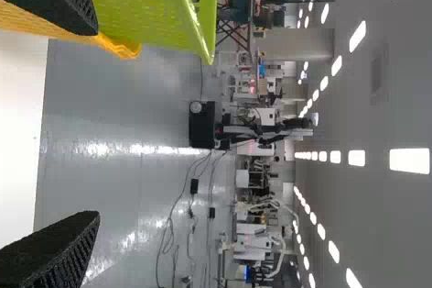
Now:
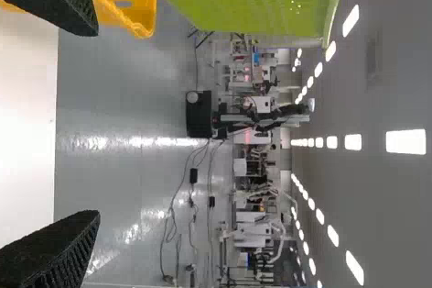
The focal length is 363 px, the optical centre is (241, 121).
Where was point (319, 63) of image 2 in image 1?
[325, 77]
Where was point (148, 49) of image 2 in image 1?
[152, 58]
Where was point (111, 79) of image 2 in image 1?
[113, 88]
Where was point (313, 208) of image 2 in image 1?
[315, 223]
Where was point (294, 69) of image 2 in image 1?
[300, 81]
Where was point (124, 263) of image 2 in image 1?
[118, 274]
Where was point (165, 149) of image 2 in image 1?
[166, 158]
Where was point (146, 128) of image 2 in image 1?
[147, 137]
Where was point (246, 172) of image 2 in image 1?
[248, 184]
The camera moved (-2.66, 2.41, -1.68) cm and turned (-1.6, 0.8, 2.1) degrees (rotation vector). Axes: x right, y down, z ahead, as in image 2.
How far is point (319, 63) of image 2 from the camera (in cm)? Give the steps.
Same point in image 1: (325, 77)
Lens distortion: small
With the camera's turn undone = (325, 77) rotated by (1.6, -0.8, -2.1) degrees = (318, 64)
Disparity in x = 318 - 319 = -1 px, too small to triangulate
Estimated depth ~ 858.2 cm
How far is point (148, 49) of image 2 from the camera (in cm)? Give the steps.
Same point in image 1: (152, 58)
Lens distortion: small
With the camera's turn undone = (152, 58) rotated by (1.6, -0.8, -2.1) degrees = (144, 51)
Disparity in x = 144 - 148 = -4 px, too small to triangulate
Estimated depth ~ 313.3 cm
